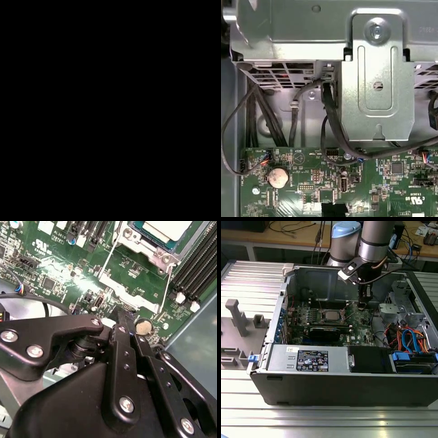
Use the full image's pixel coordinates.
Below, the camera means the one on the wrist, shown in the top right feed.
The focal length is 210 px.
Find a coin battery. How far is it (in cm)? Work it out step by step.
Location: (276, 178)
Opposite edges: (267, 177), (288, 177)
Size in pixels = 288 - 267 = 21 px
Real size ≈ 2.1 cm
Distance from the camera = focal length * real size / size in pixels = 210 * 2.1 / 21 = 21.0 cm
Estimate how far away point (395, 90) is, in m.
0.14
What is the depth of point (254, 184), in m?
0.21
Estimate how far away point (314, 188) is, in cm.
21.5
